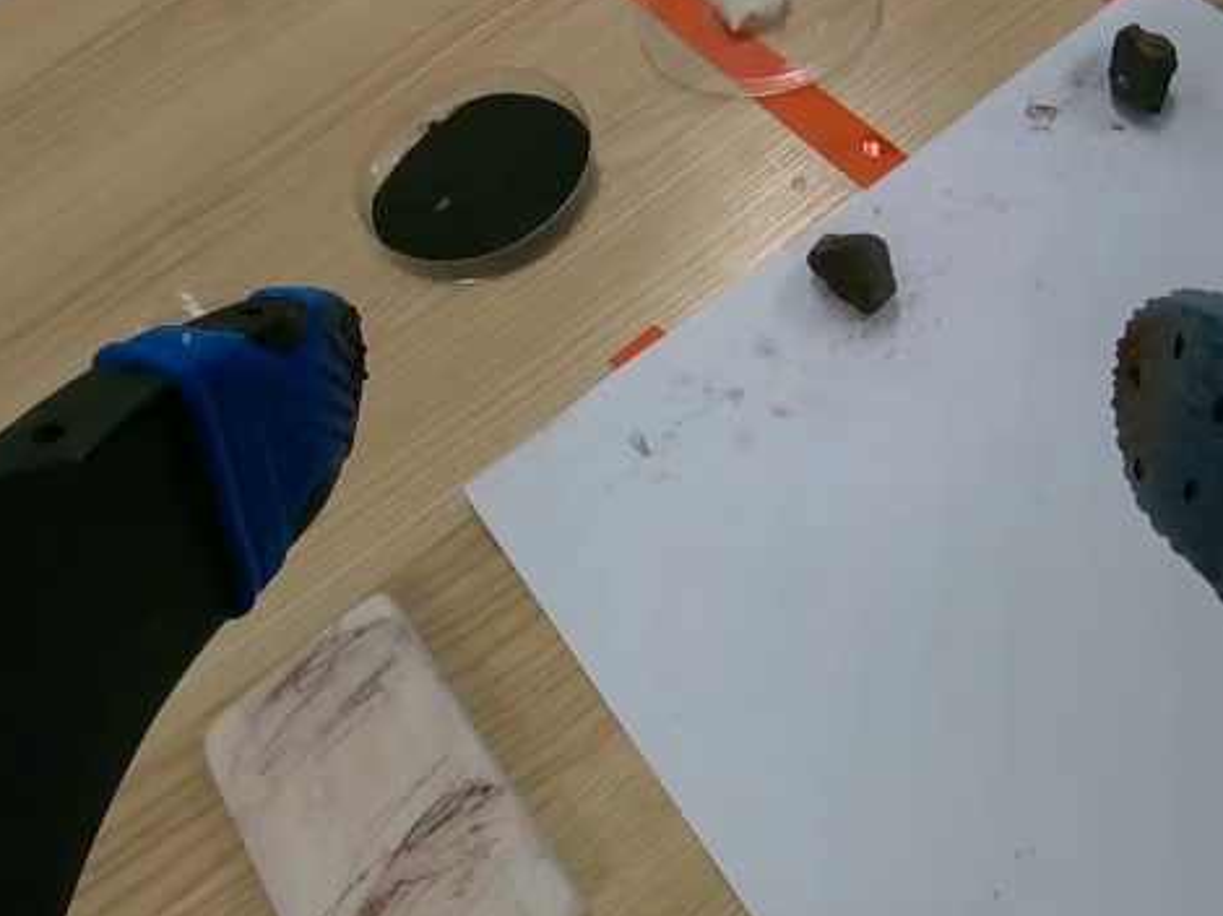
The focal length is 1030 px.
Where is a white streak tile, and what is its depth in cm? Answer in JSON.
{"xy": [391, 802], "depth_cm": 25.4}
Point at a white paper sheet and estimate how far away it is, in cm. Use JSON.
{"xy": [979, 552], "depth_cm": 27.1}
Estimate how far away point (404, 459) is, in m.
0.322
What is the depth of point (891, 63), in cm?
36.5
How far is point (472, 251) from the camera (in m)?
0.354
